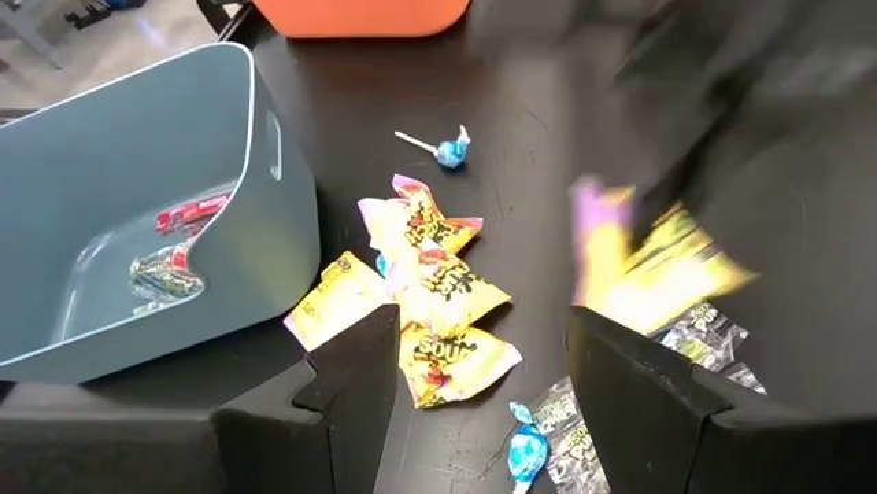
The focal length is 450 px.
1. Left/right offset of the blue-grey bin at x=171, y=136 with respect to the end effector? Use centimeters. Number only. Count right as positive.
-23.8
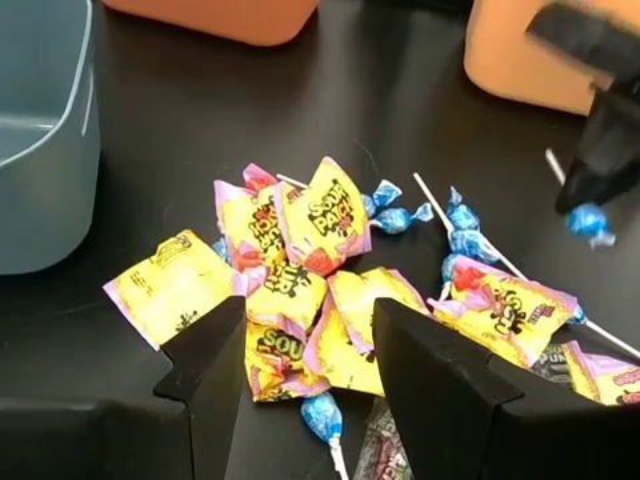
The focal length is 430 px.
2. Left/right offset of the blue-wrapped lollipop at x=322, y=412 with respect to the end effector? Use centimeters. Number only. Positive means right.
1.8
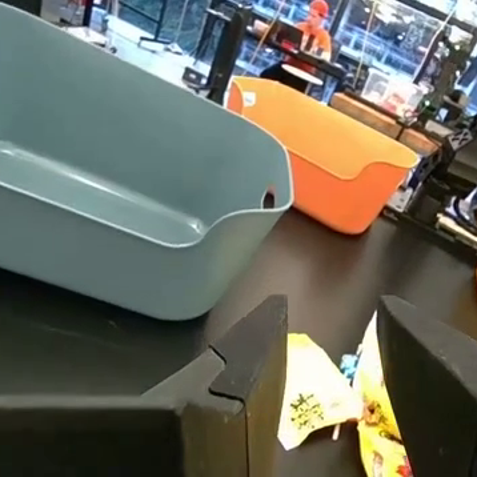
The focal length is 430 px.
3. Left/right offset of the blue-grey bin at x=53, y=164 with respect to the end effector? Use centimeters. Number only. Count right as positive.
-23.8
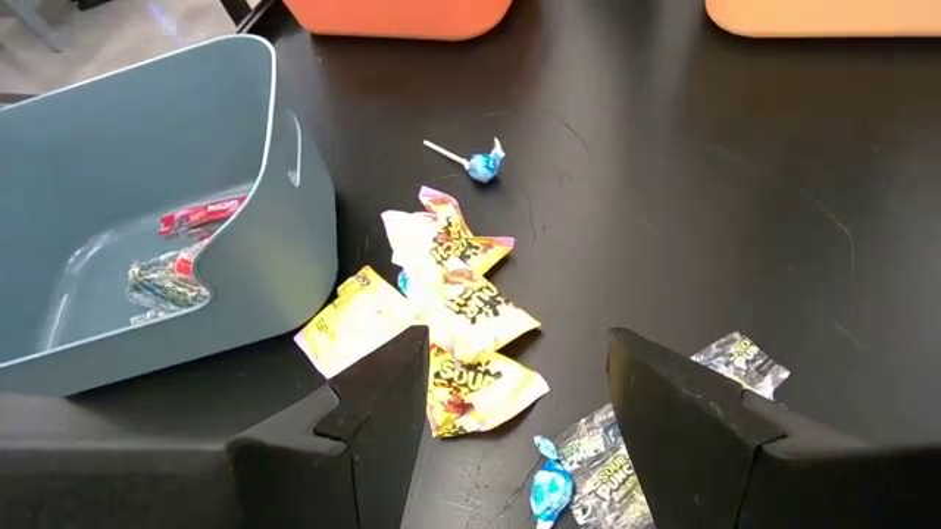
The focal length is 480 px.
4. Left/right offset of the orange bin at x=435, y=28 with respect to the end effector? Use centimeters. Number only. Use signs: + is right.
-4.9
